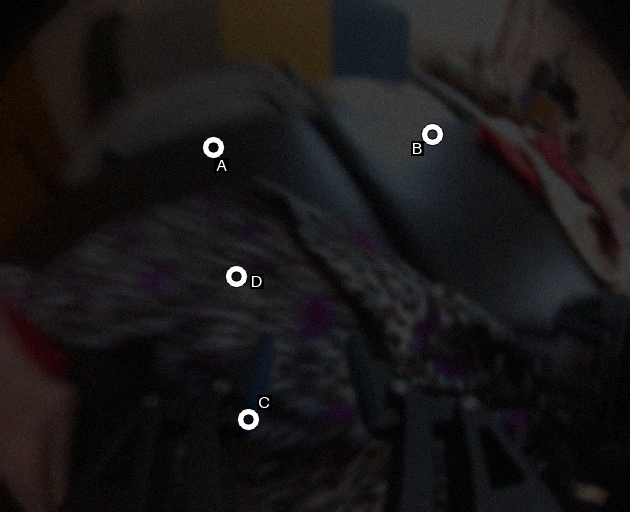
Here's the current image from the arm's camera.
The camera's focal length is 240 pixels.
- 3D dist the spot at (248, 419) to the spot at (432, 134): 19.1 inches
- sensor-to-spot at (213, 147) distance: 11.5 inches
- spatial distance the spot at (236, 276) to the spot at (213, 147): 8.8 inches
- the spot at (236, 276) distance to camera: 7.4 inches
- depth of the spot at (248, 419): 2.5 inches
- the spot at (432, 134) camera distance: 13.9 inches
